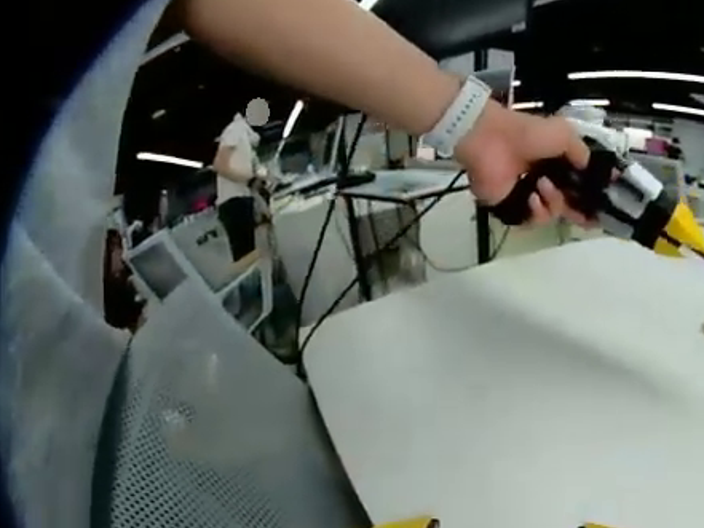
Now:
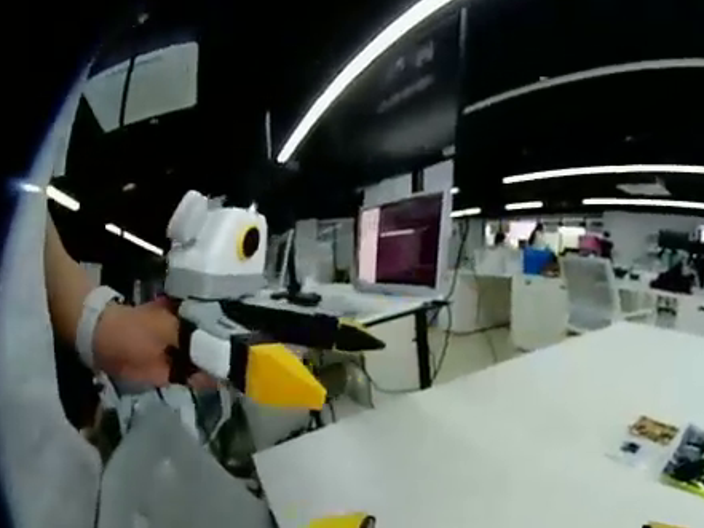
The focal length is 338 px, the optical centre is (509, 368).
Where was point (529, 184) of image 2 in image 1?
[596, 81]
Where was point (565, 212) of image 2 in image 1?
[633, 114]
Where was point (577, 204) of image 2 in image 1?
[645, 108]
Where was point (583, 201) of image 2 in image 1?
[653, 105]
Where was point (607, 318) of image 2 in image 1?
hidden
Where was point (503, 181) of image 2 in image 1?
[569, 76]
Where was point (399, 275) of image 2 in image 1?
hidden
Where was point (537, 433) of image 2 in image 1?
[607, 316]
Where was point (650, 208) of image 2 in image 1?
out of view
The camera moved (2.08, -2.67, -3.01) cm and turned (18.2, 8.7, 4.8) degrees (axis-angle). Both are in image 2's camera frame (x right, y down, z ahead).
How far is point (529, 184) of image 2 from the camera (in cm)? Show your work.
Match in image 1: (596, 81)
Lens distortion: too large to triangulate
Depth by eye ≈ 490.2 cm
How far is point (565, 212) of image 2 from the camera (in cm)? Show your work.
Match in image 1: (633, 114)
Lens distortion: too large to triangulate
Depth by eye ≈ 516.5 cm
